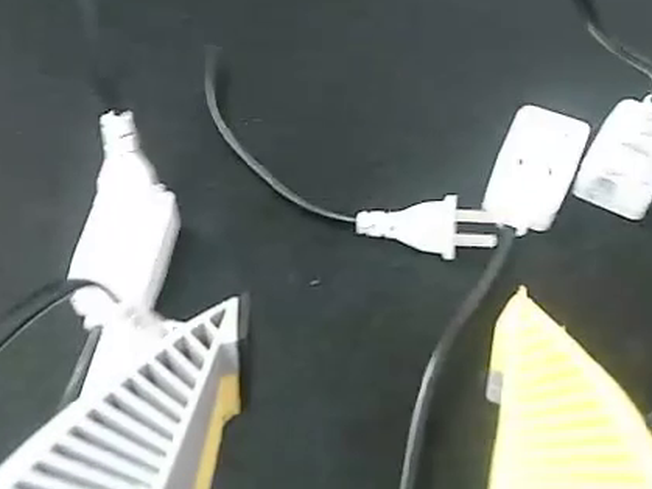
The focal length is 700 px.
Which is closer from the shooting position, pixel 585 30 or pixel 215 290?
pixel 215 290

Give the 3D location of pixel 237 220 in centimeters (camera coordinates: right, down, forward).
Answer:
(-3.6, -1.0, 28.5)

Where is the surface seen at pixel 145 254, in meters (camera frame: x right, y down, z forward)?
(-0.068, 0.004, 0.264)

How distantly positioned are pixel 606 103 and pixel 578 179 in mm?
51

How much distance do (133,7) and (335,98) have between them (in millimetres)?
124

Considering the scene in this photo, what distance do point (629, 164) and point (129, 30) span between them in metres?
0.239

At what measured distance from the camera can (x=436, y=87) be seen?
12.69 inches

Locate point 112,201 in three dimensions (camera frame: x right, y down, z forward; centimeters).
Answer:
(-8.4, -1.7, 27.3)

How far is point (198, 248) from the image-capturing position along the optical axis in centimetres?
27.9

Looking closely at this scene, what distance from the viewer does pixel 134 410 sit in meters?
0.096

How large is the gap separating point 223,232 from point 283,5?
0.458ft

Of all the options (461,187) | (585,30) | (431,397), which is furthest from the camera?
(585,30)

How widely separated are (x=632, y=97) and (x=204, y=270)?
207mm

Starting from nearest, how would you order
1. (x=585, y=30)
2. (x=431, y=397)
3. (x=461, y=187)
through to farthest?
1. (x=431, y=397)
2. (x=461, y=187)
3. (x=585, y=30)

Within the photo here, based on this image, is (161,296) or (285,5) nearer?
(161,296)

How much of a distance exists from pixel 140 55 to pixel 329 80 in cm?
9.3

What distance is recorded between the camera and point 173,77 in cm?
32.6

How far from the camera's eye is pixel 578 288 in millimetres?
267

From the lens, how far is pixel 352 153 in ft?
0.986

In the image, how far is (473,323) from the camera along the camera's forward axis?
0.260m

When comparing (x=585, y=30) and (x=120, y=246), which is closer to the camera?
(x=120, y=246)

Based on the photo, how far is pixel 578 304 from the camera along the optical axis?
0.263m

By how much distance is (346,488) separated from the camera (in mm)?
231
